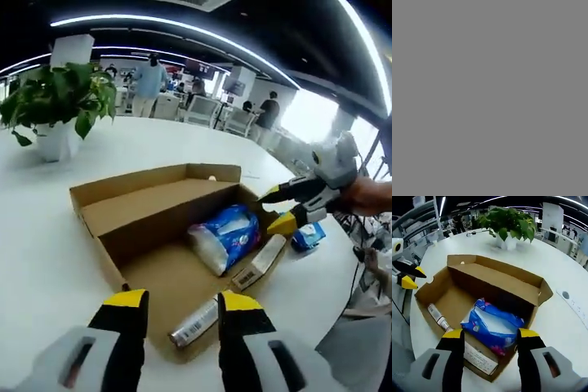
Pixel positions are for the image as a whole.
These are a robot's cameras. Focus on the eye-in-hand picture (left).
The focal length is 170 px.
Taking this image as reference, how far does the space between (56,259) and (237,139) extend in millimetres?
1154

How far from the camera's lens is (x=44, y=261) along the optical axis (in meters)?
0.175

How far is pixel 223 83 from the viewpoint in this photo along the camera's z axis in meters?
2.906

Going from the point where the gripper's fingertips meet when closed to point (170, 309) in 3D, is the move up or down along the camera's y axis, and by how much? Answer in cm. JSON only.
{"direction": "down", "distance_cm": 8.9}

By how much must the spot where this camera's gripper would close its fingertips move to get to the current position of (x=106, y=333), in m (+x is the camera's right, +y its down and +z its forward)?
(-0.025, -0.006, -0.072)

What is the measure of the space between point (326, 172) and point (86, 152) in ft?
1.971

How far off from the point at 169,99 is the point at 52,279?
300.3 cm

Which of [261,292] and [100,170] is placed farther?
[100,170]

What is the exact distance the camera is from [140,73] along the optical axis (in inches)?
78.61

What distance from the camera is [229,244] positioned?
0.268 metres

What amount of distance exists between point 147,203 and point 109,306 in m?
0.192

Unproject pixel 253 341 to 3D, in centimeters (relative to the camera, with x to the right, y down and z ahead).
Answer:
(2.5, 5.8, 4.8)

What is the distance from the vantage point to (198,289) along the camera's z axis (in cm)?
23.1

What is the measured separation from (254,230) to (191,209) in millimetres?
129

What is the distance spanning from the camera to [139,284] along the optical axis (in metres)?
0.209

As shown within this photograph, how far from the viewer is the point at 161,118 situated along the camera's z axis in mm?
2761

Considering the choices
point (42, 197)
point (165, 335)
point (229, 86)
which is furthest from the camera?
point (229, 86)

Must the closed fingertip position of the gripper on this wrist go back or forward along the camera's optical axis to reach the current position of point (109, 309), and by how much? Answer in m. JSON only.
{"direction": "back", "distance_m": 0.054}

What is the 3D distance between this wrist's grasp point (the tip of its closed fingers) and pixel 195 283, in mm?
140

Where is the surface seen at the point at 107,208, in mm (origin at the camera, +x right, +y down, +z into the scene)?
(-139, 17, 245)

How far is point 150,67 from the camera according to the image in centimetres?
193.8

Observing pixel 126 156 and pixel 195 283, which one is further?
pixel 126 156

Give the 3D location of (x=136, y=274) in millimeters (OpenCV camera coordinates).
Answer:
(-86, 113, 220)

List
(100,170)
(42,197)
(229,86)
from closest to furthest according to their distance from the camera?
(42,197) < (100,170) < (229,86)

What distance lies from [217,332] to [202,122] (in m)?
2.763

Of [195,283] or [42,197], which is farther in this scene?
[42,197]

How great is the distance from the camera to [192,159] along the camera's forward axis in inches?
23.62
